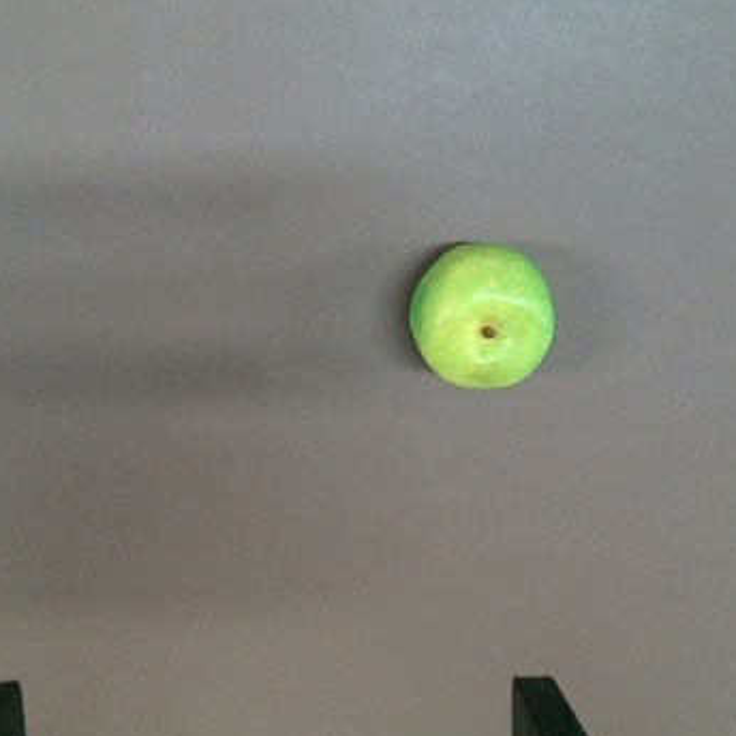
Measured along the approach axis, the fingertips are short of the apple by 11.3 inches.
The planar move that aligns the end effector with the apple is 4.0 inches right and 2.7 inches up.
